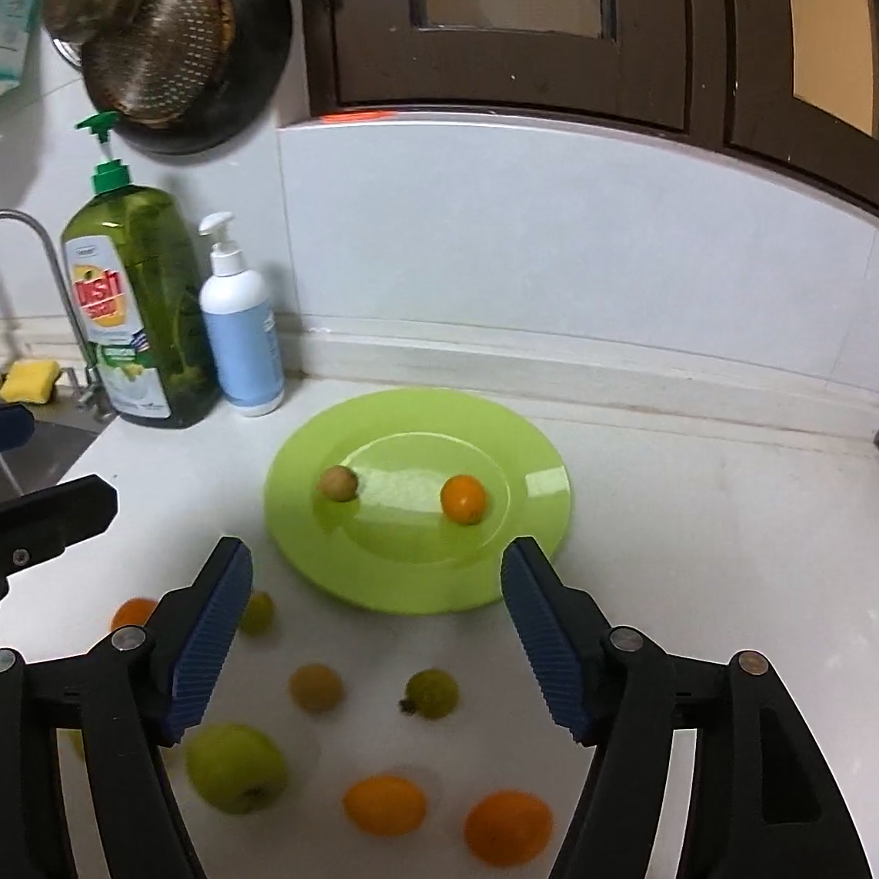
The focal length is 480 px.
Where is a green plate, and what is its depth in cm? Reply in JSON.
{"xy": [384, 551], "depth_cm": 30.3}
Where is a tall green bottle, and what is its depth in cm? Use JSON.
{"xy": [128, 253], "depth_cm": 31.9}
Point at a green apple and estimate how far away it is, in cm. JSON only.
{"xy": [235, 767], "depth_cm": 15.9}
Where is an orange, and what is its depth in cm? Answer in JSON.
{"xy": [384, 804], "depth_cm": 15.9}
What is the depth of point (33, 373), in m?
0.509
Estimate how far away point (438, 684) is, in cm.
21.1
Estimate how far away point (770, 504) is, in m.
0.304
